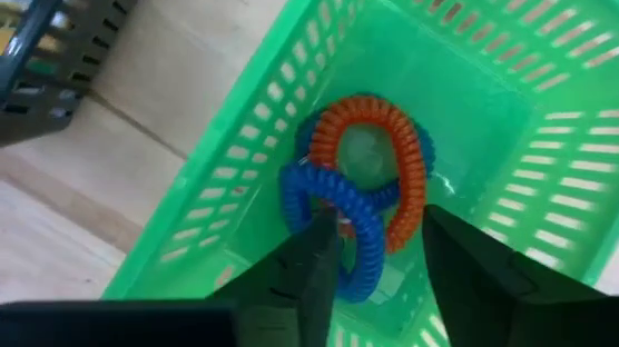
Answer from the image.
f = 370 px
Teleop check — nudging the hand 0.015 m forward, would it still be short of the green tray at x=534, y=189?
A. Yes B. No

A

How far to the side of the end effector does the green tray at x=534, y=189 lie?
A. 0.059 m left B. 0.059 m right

B

